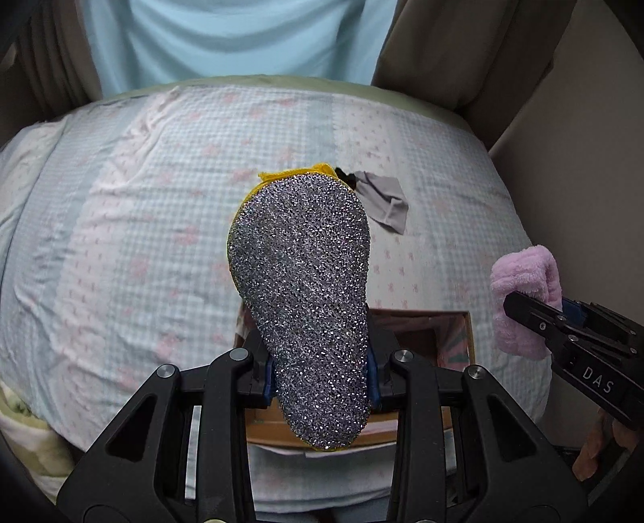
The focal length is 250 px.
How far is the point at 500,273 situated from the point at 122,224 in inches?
21.85

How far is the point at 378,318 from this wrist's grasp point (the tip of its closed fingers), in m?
0.192

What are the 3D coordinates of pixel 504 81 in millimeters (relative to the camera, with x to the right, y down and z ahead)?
(638, -585, 539)

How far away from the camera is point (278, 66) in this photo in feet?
2.517

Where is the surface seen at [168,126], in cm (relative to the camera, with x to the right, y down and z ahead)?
(-38.1, -30.2, 47.8)

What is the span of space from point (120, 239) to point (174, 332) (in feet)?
0.698

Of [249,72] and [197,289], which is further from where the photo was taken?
[249,72]

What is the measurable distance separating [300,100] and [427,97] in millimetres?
469

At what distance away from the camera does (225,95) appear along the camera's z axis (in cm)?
53.9

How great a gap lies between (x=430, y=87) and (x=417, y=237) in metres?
0.594

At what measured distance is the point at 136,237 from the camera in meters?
0.360

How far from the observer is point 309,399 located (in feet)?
0.236

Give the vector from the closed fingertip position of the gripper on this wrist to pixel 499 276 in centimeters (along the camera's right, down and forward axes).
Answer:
(11.5, -1.6, 0.0)

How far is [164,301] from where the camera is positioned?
0.329 metres

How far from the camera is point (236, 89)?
1.815 feet

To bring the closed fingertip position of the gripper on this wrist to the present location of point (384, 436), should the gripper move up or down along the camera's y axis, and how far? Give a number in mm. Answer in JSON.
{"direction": "down", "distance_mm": 182}

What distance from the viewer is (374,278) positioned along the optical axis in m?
0.407

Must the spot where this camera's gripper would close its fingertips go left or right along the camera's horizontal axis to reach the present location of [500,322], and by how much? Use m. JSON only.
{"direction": "right", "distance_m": 0.120}

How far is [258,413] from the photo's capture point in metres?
0.278

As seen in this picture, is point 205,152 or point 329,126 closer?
point 205,152

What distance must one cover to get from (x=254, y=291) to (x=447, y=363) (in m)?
0.352

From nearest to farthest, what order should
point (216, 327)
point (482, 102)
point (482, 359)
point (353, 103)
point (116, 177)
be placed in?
point (216, 327) → point (482, 359) → point (116, 177) → point (353, 103) → point (482, 102)

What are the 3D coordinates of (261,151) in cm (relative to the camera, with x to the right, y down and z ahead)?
(-12.5, -19.9, 47.9)

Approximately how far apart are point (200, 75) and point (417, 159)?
35.09 inches

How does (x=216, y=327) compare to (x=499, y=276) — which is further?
(x=216, y=327)

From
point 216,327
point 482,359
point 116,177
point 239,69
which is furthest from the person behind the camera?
point 239,69

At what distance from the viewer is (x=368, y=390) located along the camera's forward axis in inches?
2.88
